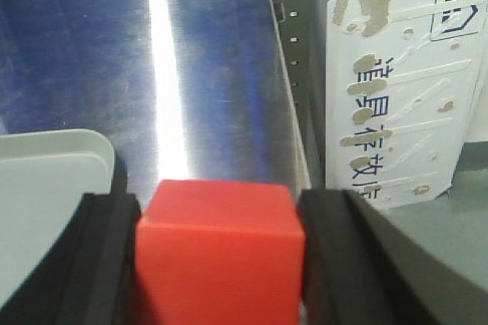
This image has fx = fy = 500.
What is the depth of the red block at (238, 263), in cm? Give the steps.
Actual size ≈ 3.3 cm
Endpoints: (134, 263), (303, 263)
Size in pixels = 303 - 134 = 169 px
Depth = focal length · actual size / size in pixels = 500 · 3.3 / 169 = 9.8 cm
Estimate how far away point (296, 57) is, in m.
0.808
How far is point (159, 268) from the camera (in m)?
0.098
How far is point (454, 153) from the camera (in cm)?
107.1
